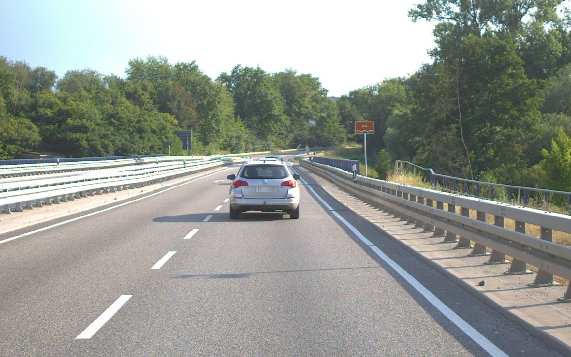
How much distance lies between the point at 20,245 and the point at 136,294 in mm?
8181

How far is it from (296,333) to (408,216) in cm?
1682

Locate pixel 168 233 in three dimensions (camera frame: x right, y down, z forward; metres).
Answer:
(-2.54, 1.19, 24.32)

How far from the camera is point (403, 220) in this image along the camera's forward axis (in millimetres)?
26960

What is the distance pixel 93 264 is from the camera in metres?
17.2

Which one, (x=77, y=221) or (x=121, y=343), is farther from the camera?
(x=77, y=221)

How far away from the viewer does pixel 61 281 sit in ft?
48.5

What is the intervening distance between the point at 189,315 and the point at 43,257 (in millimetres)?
7408

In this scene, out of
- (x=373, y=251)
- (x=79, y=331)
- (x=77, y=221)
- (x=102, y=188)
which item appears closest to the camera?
(x=79, y=331)

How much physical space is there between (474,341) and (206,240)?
1260 cm

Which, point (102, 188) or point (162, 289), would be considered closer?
point (162, 289)

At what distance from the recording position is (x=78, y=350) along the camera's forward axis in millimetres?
9565

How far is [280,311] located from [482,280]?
3.40 m

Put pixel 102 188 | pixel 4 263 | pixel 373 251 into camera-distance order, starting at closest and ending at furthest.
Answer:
1. pixel 4 263
2. pixel 373 251
3. pixel 102 188

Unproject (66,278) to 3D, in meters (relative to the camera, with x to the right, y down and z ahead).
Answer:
(-2.97, 1.36, 15.18)

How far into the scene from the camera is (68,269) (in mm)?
16462

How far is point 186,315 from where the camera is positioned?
11.7 m

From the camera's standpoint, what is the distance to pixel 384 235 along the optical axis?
76.7 feet

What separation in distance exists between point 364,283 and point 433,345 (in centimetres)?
474

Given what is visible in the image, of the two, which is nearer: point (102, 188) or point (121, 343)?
point (121, 343)

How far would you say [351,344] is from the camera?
9900mm

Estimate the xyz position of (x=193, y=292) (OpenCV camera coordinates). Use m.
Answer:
(-1.11, 1.38, 13.54)

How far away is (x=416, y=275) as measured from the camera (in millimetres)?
15531
